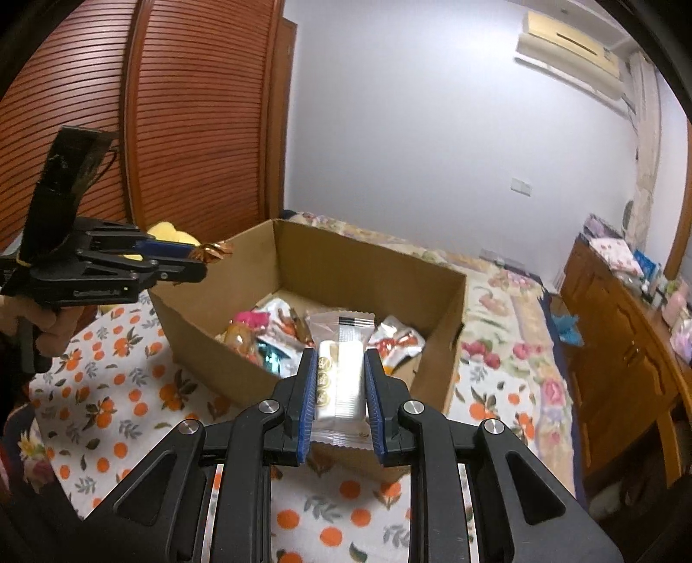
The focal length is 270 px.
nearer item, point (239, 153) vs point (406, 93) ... Point (239, 153).
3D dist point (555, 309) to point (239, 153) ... 7.0 feet.
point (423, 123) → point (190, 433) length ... 6.8 feet.
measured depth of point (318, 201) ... 7.5 feet.
